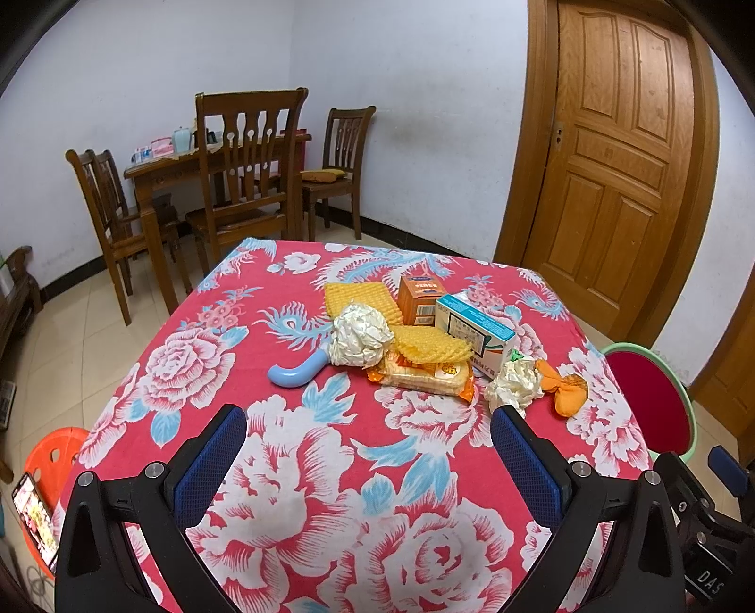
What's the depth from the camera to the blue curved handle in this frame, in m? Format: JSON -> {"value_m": 0.244}
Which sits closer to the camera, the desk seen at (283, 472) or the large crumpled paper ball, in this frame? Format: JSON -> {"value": "desk"}
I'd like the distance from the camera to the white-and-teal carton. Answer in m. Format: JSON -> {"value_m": 0.252}
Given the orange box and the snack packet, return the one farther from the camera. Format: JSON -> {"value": "orange box"}
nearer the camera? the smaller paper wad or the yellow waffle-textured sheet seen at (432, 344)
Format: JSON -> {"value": "smaller paper wad"}
